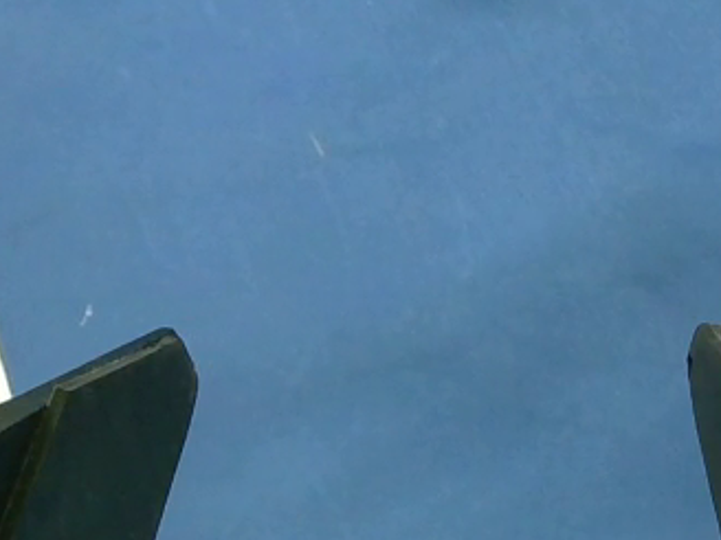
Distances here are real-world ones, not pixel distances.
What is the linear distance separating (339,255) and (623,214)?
0.313 ft

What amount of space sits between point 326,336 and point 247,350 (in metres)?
0.028

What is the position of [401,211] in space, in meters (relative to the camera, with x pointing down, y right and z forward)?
(-0.020, 0.014, 0.289)

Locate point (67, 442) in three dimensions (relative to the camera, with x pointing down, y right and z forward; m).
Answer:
(0.021, -0.035, 0.109)

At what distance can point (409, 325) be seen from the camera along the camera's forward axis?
0.288 metres

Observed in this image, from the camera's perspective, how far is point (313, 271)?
297 millimetres

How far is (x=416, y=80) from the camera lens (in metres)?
0.288

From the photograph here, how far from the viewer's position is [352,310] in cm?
29.4

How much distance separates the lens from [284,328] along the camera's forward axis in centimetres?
30.0

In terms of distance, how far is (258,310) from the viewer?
303 millimetres

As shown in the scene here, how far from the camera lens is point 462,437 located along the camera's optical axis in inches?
11.16

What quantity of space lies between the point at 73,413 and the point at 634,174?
8.11 inches

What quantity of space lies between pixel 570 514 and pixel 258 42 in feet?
0.625

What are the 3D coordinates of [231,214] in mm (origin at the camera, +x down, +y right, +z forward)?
(-20, -43, 305)

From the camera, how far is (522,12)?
0.279 meters

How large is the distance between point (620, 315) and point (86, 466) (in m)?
0.195

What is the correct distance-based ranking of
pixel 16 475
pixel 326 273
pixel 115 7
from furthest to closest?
pixel 115 7
pixel 326 273
pixel 16 475

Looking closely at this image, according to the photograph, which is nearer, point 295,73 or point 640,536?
point 640,536

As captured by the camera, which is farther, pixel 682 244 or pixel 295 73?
pixel 295 73

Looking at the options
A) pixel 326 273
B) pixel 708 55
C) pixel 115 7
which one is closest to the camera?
pixel 708 55

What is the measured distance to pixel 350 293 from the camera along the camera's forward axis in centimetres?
29.4

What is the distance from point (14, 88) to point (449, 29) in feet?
0.524

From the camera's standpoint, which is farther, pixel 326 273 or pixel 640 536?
pixel 326 273
